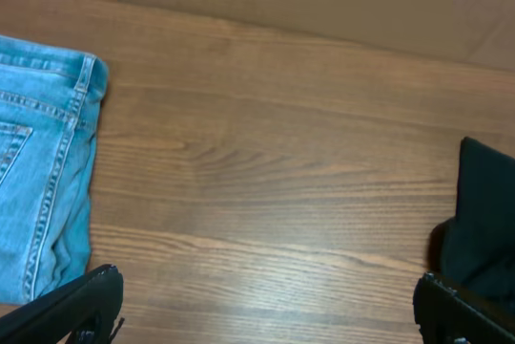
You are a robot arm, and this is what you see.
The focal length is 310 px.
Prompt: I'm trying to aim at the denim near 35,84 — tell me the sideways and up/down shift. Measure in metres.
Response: 0.270m left, then 0.008m up.

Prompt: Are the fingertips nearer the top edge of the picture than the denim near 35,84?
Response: No.

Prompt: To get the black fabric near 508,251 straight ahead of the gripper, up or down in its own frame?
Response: Down.

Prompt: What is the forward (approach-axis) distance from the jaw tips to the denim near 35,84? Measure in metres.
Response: Approx. 0.289m.

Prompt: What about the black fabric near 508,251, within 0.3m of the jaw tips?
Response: No.

